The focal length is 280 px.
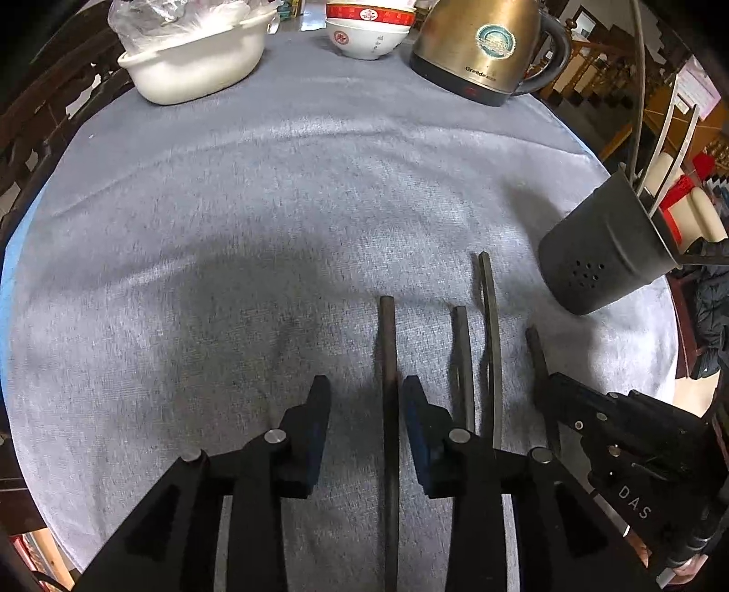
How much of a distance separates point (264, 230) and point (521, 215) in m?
0.200

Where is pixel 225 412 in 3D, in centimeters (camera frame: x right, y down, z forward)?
(-6.6, 4.7, 11.6)

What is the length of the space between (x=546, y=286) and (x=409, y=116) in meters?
0.197

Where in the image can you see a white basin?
(196, 68)

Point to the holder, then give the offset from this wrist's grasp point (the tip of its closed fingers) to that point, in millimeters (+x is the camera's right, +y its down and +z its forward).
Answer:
(600, 247), offset (150, -77, -4)

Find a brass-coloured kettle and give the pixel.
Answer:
[482,46]

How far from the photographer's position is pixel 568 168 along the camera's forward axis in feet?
0.874

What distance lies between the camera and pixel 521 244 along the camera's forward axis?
186mm

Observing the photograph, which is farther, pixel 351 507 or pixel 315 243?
pixel 315 243

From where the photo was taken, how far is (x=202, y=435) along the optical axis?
0.360ft

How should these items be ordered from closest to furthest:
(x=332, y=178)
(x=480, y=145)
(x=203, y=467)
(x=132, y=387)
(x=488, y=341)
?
(x=203, y=467), (x=132, y=387), (x=488, y=341), (x=332, y=178), (x=480, y=145)

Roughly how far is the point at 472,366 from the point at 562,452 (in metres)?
0.100

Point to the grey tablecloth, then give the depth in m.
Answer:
[283,191], 0.162 m

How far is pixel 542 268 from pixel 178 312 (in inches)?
9.61

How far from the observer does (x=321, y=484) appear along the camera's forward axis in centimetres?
11.3

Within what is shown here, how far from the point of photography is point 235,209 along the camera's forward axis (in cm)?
15.2

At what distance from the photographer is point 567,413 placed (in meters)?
0.116

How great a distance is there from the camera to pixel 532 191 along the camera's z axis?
0.216m

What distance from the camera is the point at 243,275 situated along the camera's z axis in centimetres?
13.9

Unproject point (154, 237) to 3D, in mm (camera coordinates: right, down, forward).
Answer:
(-132, -48, 136)

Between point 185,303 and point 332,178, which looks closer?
point 185,303
